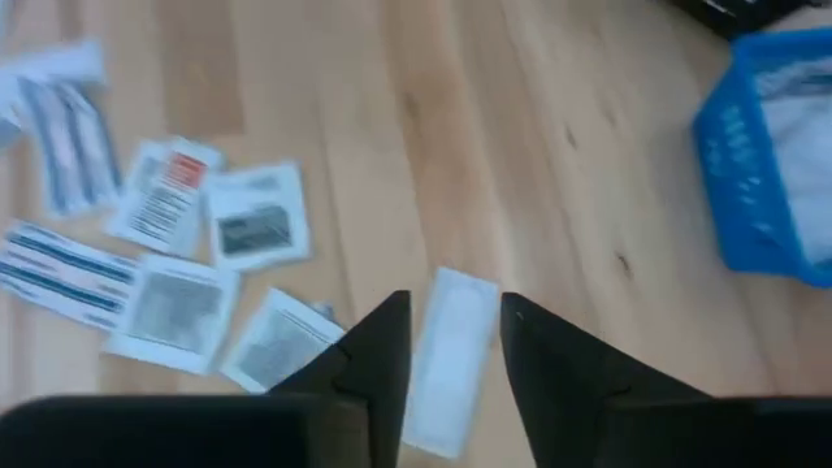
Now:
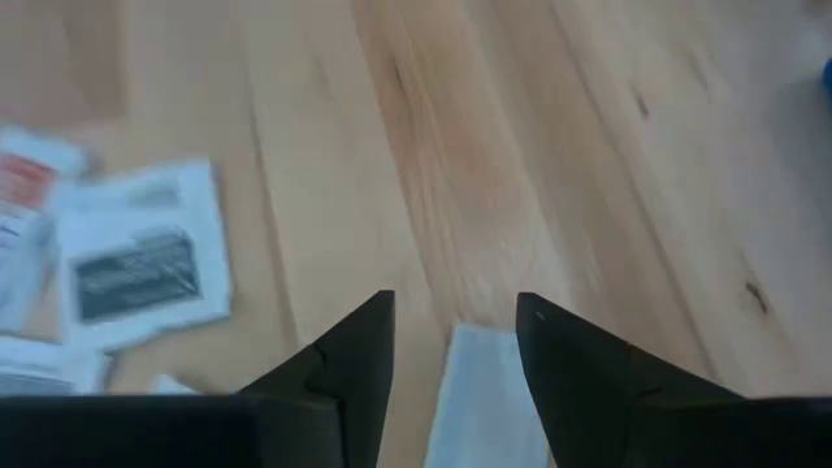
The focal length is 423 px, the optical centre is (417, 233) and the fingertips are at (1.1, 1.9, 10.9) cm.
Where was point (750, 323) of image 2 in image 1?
[620, 280]
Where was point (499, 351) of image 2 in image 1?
[464, 286]
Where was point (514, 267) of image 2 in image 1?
[478, 236]
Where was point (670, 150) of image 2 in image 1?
[585, 169]
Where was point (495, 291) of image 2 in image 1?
[465, 249]
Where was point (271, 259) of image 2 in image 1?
[334, 226]
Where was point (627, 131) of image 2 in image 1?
[559, 156]
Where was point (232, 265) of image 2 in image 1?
[311, 228]
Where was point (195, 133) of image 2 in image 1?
[287, 145]
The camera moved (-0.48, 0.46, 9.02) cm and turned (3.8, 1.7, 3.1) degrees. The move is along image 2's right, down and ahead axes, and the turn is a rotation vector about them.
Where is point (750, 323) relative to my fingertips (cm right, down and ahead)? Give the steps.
Same point in image 1: (620, 280)
Lens distortion: small
Without the rotation = (620, 280) rotated by (-3.8, -1.7, -3.1) degrees = (609, 297)
Disparity in x = 609 − 750 = -141 px
Pixels from centre = 609 − 417 = 192 px
Depth = (focal length × move right − pixels from centre × move ahead) / disparity = (423 × (-0.48) − 192 × 9.02) / (-141) = (-203.04 − 1731.84) / (-141) = -1934.88 / (-141) = 13.7 cm
Right of the camera ≈ 11.0 cm
Down from the camera ≈ 2.9 cm
From the fingertips = (right, down, depth) − fingertips = (11.0, 2.9, 13.7) − (1.1, 1.9, 10.9) = (9.9, 1.0, 2.8) cm
Between the fingers? no
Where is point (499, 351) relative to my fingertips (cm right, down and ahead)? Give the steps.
Same point in image 1: (464, 286)
Lens distortion: small
Without the rotation = (464, 286) rotated by (-3.8, -1.7, -3.1) degrees = (455, 312)
Disparity in x = 455 − 499 = -44 px
Pixels from centre = 455 − 417 = 38 px
Depth = (focal length × move right − pixels from centre × move ahead) / disparity = (423 × (-0.48) − 38 × 9.02) / (-44) = (-203.04 − 342.76) / (-44) = -545.8 / (-44) = 12.4 cm
Right of the camera = (x − centre x) × depth / focal length = (499 − 417) × 12.4 / 423 = 2.4 cm
Down from the camera = (y − centre y) × depth / focal length = (351 − 233) × 12.4 / 423 = 3.5 cm
From the fingertips = (right, down, depth) − fingertips = (2.4, 3.5, 12.4) − (1.1, 1.9, 10.9) = (1.3, 1.6, 1.5) cm
Between the fingers? no
